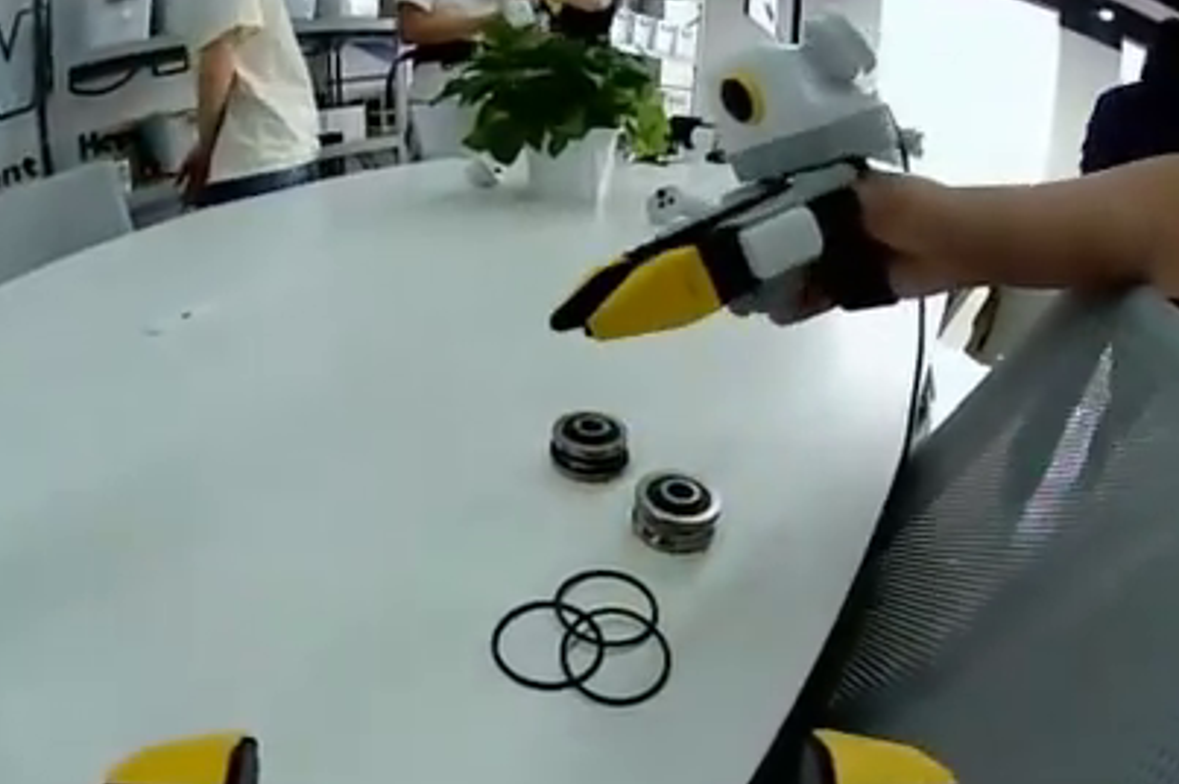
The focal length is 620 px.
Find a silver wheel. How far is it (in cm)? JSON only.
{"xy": [677, 507], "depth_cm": 28.3}
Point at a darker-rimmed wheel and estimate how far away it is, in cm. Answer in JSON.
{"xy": [589, 446], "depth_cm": 32.1}
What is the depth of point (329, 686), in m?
0.21
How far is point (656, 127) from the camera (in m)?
0.84
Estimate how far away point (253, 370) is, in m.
0.42
